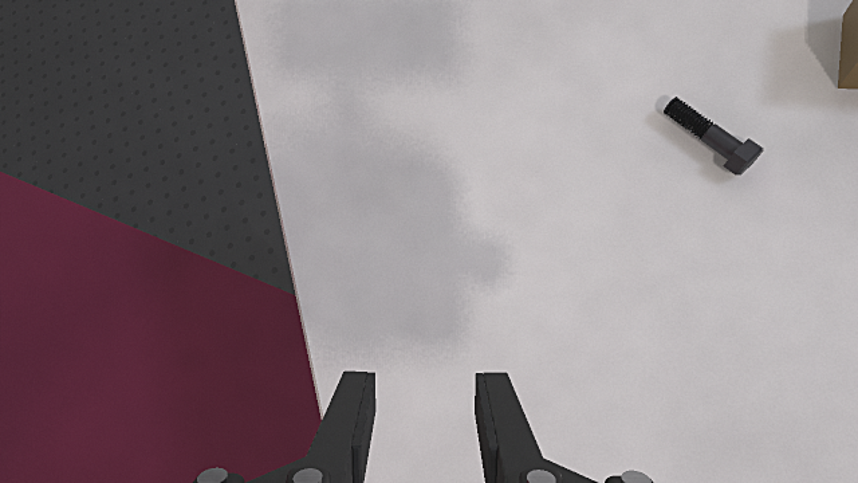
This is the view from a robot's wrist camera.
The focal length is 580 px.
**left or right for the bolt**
right

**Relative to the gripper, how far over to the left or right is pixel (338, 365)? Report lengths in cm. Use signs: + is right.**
-3.6

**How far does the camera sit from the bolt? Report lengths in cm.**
21.6

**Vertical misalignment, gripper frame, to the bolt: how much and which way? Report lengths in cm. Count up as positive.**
+5.3

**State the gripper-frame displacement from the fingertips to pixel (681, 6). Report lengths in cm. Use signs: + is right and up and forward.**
+10.7, +10.5, +13.6

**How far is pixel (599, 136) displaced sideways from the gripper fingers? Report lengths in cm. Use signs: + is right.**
+7.1

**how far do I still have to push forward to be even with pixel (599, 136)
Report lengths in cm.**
11.6

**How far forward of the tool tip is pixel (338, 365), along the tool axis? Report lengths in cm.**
9.5

